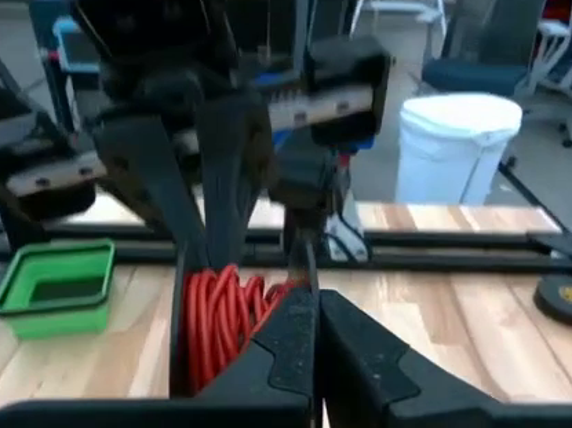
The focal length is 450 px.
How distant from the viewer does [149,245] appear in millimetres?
593

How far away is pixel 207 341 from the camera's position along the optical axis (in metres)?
0.100

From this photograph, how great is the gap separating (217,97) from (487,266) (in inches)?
20.34

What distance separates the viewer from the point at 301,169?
1.620ft

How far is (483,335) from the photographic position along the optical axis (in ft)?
1.622

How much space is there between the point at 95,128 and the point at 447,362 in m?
0.421

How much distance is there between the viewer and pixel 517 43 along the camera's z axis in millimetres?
2580

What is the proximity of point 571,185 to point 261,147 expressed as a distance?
9.526 feet

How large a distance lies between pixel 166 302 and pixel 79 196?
34.0 cm

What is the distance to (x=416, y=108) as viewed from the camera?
1.674 meters

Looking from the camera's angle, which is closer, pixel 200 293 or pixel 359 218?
pixel 200 293

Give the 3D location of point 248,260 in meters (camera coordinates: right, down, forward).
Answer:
(-0.049, 0.061, 0.576)

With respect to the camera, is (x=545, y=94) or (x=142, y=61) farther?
(x=545, y=94)

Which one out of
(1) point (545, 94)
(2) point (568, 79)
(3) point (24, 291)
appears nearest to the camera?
(3) point (24, 291)

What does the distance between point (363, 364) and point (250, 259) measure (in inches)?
20.18

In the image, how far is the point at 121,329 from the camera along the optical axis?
481 mm

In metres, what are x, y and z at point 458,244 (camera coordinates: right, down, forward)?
(0.239, 0.042, 0.624)

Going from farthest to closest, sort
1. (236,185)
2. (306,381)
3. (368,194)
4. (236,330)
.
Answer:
(368,194)
(236,185)
(236,330)
(306,381)

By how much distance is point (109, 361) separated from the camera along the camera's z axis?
1.454 feet

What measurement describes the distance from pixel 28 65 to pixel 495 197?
3.560 meters

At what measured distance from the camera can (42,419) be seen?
0.033 m

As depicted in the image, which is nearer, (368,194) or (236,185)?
(236,185)

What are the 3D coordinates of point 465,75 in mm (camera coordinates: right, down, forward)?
(983, -764, 2496)
